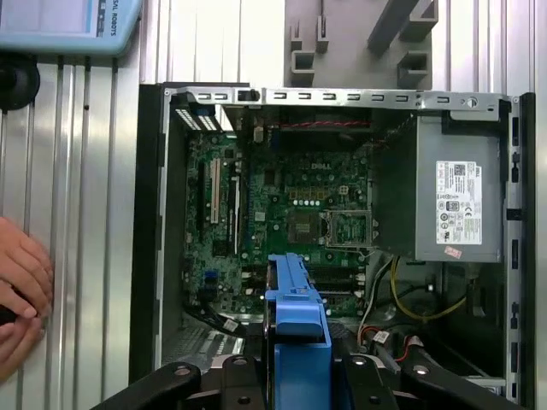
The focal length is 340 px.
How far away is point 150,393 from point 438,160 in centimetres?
30.9

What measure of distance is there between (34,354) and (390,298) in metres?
0.504

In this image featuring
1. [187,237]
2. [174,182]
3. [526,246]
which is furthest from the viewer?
[187,237]

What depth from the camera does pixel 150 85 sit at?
0.306 meters

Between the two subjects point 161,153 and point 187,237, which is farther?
point 187,237

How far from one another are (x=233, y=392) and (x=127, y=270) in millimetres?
431

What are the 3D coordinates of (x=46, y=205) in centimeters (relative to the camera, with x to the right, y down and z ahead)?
(-32.3, -0.5, 48.3)

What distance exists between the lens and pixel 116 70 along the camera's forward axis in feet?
1.622

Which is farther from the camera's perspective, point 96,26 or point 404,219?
point 96,26

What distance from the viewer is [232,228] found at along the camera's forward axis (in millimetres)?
387

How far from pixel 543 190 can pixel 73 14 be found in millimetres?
595

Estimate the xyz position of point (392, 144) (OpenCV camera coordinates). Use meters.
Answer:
(0.138, -0.073, 0.385)

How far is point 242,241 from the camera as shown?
0.431 meters

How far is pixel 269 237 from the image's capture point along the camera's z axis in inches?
17.99

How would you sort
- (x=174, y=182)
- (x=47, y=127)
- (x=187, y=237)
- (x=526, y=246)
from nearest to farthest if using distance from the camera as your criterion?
1. (x=526, y=246)
2. (x=174, y=182)
3. (x=187, y=237)
4. (x=47, y=127)

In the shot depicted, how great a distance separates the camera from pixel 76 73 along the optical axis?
0.489 metres

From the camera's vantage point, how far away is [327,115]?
316 millimetres

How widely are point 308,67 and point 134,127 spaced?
0.855ft

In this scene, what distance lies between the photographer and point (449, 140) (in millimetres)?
317

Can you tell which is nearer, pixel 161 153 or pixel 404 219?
pixel 161 153

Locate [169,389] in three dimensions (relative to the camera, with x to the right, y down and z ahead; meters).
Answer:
(-0.030, 0.053, 0.099)

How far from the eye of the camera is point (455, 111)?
0.306 m

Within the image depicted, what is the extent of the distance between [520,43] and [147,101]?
1.704ft
